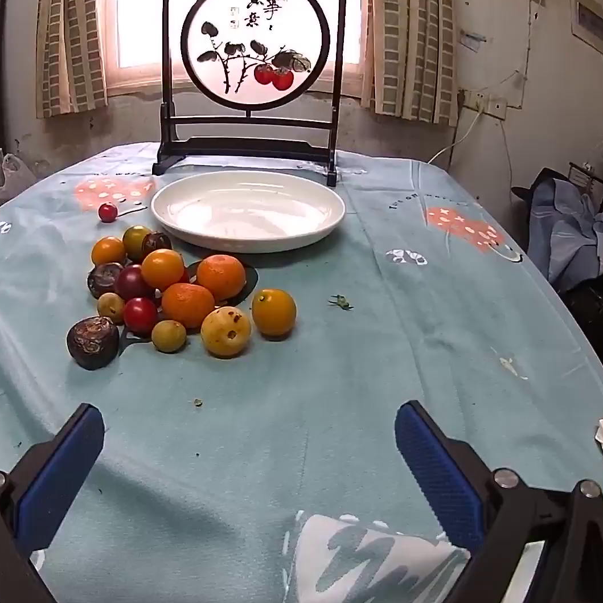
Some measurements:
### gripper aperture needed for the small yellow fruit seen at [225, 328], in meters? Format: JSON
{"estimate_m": 0.038}

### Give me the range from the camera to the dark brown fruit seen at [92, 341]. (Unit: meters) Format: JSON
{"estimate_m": 0.250}

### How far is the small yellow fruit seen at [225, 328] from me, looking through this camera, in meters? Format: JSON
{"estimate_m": 0.258}

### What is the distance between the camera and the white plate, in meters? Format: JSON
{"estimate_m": 0.482}

